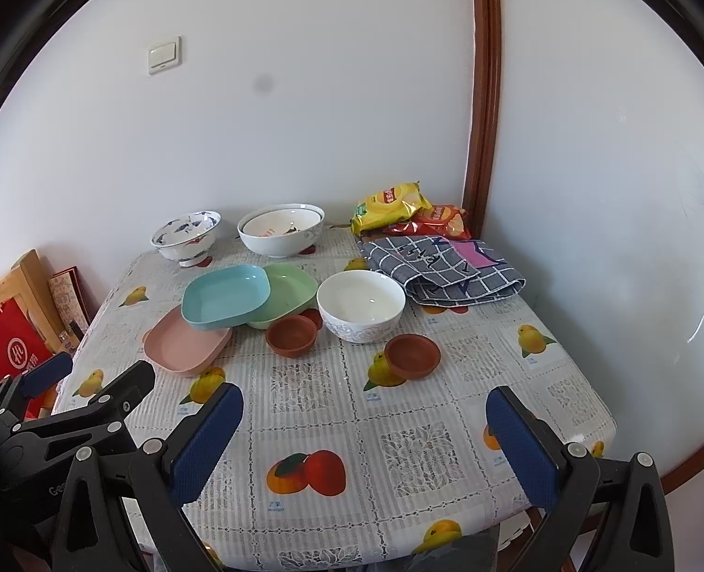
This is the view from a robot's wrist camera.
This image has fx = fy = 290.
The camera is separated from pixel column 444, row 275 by 491 millimeters.
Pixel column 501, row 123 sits 597 millimeters from the camera.
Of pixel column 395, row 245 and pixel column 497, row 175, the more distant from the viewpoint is pixel column 497, row 175.
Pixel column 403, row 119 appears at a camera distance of 642 millimeters.
